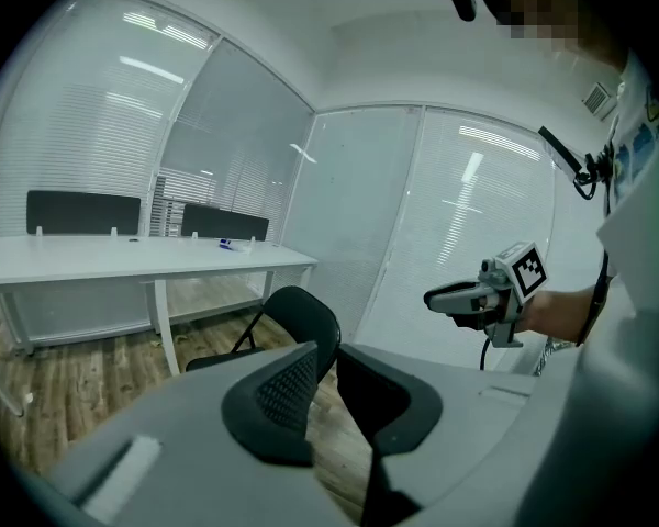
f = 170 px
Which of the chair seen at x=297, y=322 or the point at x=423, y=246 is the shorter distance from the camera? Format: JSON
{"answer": "chair seen at x=297, y=322"}
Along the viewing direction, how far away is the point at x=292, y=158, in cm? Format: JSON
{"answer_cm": 158}
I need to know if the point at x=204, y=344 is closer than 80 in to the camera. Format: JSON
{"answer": true}
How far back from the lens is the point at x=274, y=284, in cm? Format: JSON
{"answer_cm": 191}
